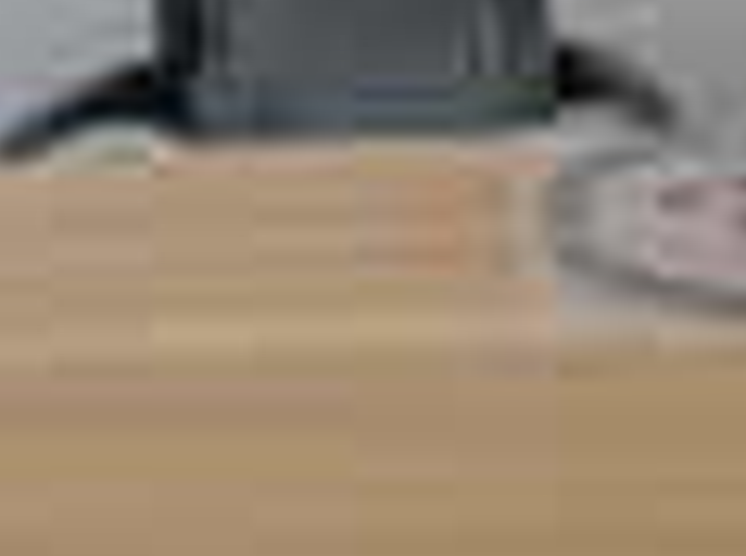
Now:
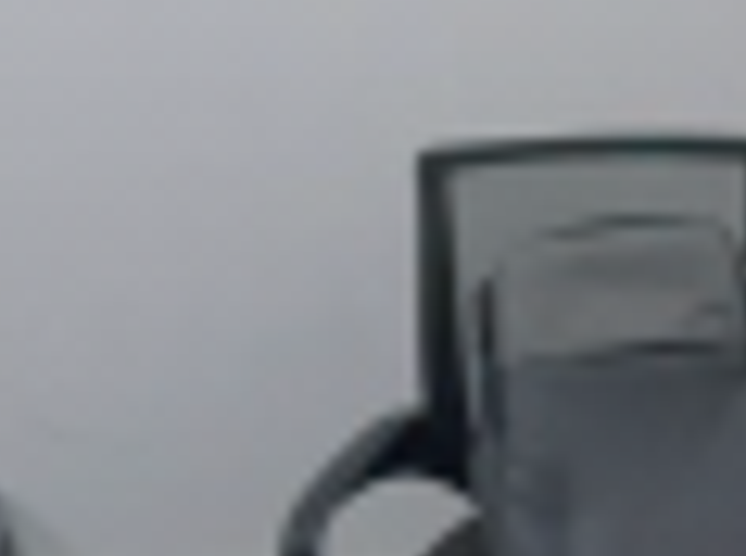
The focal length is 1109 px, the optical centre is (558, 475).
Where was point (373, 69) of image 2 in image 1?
out of view
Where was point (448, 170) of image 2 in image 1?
out of view
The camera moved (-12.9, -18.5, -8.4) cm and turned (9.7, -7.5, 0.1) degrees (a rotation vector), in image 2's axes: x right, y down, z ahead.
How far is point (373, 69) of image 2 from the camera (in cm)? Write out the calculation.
In image 1: out of view, so can't triangulate
Depth by eye ~ 154.9 cm
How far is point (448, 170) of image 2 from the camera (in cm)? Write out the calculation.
In image 1: out of view, so can't triangulate
Depth by eye ~ 124.5 cm
